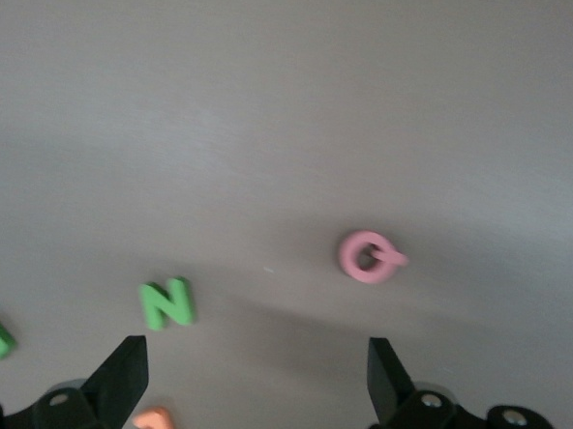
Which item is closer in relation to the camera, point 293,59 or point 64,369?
point 293,59

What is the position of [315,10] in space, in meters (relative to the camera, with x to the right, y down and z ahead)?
(0.018, -0.130, 0.238)

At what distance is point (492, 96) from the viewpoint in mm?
236

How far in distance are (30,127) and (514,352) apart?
1.177 ft

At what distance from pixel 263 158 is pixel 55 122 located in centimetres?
14.6

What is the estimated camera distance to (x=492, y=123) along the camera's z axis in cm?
23.7

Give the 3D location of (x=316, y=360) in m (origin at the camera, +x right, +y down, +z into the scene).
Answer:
(0.020, 0.099, 0.253)

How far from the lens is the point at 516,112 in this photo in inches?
9.28

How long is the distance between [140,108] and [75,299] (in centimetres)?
14.1

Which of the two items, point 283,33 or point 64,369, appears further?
point 64,369

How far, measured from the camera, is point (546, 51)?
232mm

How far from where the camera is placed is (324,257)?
248 millimetres

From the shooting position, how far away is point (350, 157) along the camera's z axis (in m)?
0.243

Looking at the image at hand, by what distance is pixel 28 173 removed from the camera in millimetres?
256

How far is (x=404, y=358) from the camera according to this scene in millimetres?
250

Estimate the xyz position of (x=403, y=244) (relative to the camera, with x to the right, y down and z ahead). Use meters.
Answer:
(0.076, 0.020, 0.245)

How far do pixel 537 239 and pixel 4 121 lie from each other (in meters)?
0.365

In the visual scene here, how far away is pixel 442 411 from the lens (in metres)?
0.100

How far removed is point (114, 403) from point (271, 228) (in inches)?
5.77

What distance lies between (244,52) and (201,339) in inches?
7.66
